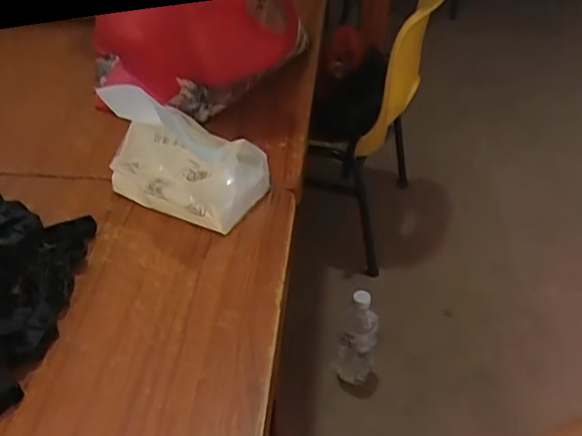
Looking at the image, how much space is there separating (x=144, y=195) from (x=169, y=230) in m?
0.04

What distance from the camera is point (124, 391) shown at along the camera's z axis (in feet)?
1.30

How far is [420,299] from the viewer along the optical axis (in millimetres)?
1398

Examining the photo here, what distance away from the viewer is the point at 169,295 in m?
0.46

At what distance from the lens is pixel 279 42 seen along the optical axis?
67.6cm

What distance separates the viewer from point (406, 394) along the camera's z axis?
1091 millimetres

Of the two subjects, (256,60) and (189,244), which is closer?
(189,244)

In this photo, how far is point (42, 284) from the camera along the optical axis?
453 millimetres

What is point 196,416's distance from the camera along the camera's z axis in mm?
380

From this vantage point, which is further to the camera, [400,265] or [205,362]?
[400,265]

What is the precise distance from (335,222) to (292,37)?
0.61 meters

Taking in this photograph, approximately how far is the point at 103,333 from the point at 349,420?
2.471 feet

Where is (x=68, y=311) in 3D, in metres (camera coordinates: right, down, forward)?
(-0.174, 0.073, 0.449)

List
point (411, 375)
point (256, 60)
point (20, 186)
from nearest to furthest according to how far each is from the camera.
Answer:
point (20, 186) < point (256, 60) < point (411, 375)

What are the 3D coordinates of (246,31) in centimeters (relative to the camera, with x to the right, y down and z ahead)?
(-4.8, -20.5, 62.8)

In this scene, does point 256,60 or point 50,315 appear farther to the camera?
point 256,60

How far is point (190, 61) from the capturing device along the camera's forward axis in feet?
2.14

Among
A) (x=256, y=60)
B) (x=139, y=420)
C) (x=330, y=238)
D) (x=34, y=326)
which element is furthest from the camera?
(x=330, y=238)

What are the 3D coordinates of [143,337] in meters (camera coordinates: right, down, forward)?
(-0.111, 0.089, 0.429)

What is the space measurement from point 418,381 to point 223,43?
75.0cm

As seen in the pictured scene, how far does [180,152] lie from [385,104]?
89.1 centimetres

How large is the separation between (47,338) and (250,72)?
392 mm

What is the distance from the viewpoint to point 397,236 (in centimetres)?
136.7
